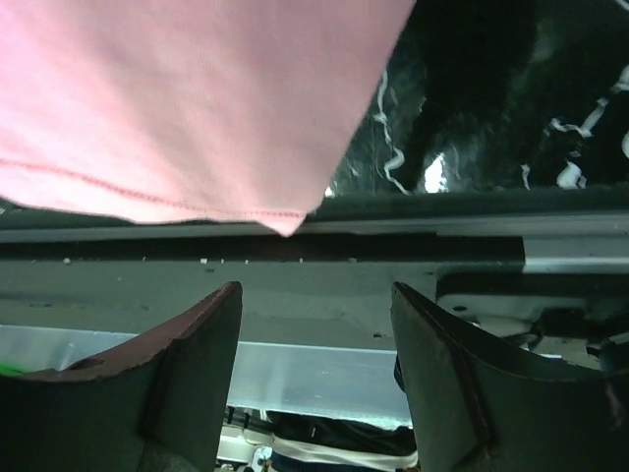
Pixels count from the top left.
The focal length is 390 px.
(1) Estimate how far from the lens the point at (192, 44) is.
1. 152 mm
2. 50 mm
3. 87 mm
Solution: 3
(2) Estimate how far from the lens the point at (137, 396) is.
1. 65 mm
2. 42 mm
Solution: 1
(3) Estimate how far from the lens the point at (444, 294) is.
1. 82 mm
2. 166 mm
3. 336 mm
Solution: 2
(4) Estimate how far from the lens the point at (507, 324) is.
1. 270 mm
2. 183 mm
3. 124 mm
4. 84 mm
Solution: 2
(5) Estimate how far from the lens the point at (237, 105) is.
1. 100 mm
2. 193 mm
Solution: 1
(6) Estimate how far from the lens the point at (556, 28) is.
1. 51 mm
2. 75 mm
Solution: 2
